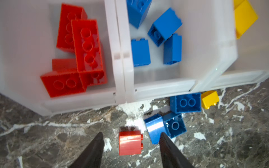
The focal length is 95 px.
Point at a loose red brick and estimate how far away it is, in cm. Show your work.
Position in the image: (130, 143)
Opposite edges: (119, 143), (141, 142)
Size in pixels = √((141 - 119)² + (143 - 142)²) = 22 px
True size ≈ 3.9 cm
Distance = focal length · true size / size in pixels = 95 · 3.9 / 22 = 16.8 cm
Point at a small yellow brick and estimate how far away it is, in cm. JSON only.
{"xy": [209, 99], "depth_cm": 17.6}
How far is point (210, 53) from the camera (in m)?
0.117
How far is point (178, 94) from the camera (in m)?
0.150
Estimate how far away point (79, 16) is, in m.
0.147
